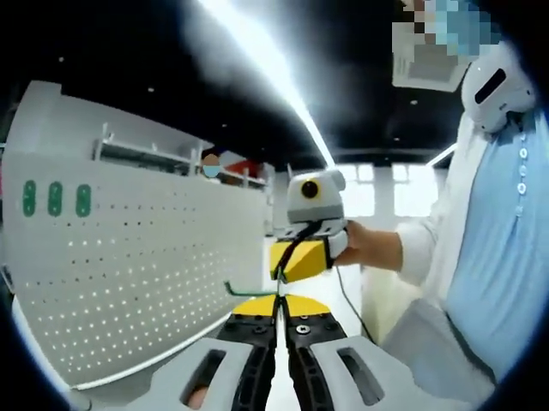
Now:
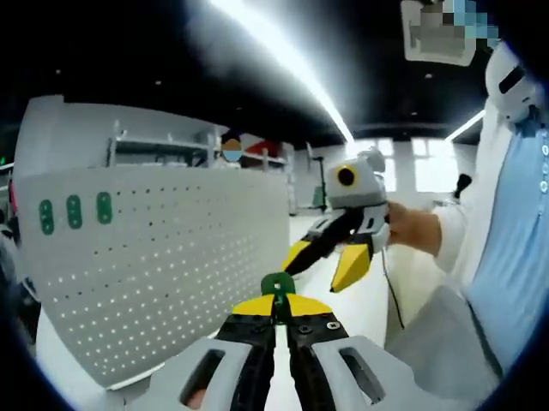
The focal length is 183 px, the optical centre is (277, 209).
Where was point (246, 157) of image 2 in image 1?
[226, 175]
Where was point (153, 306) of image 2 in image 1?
[122, 308]
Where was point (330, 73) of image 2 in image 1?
[317, 96]
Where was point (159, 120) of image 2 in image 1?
[146, 127]
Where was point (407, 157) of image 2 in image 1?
[387, 182]
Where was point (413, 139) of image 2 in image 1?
[394, 165]
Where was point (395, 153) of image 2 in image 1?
[375, 178]
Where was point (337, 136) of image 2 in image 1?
[318, 159]
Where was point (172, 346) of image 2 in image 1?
[139, 352]
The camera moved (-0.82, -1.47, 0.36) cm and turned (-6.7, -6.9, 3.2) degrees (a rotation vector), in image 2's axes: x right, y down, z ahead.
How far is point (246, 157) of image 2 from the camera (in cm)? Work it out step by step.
Same point in image 1: (226, 175)
Lens distortion: small
With the camera's turn undone = (226, 175) rotated by (6.7, 6.9, -3.2) degrees = (246, 156)
Parallax in y = 156 - 157 = -1 px, too small to triangulate
Depth ~ 365.6 cm
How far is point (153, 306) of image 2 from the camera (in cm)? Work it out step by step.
Same point in image 1: (122, 308)
Lens distortion: too large to triangulate
Depth ~ 22.2 cm
